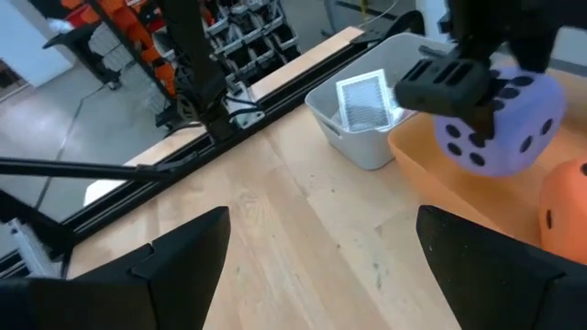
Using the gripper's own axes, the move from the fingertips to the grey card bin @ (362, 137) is 0.072 m to the right, 0.039 m down and 0.257 m forward.
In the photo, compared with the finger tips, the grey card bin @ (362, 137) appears higher.
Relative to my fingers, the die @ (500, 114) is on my right.
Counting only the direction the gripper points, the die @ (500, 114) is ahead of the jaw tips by 0.151 m.
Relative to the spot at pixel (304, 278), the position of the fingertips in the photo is higher.
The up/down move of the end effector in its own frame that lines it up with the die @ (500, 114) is 0.010 m up.
